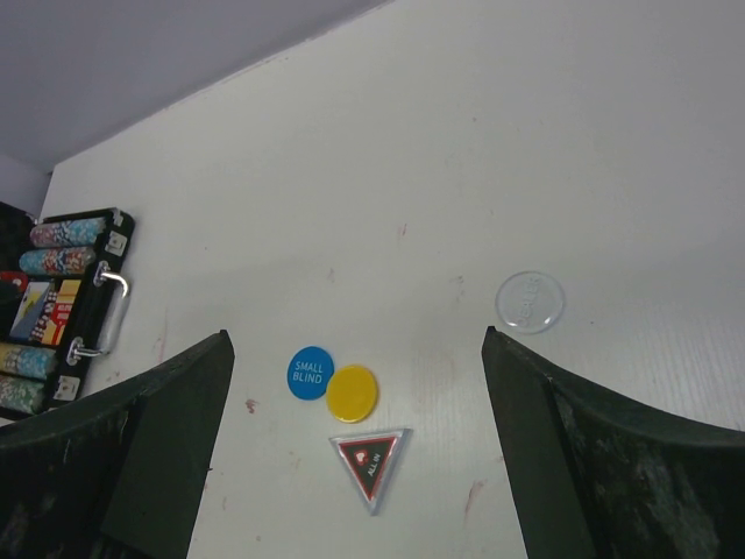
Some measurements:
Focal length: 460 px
How far is the blue disc at pixel (x=311, y=366) beyond where the jaws currently end, along the gripper axis? Report lengths in centimeters.

13.5

Can you tell me the distance from the gripper's fingers to the yellow disc at pixel (x=353, y=384)? Report lengths in centimeters.

26.3

What depth would a depth sensor at the camera report for the dark triangular token at pixel (x=368, y=454)? Report lengths in centimeters.

36.9

Which way to the blue disc at pixel (x=311, y=366) from the tool tip, left or right?

left

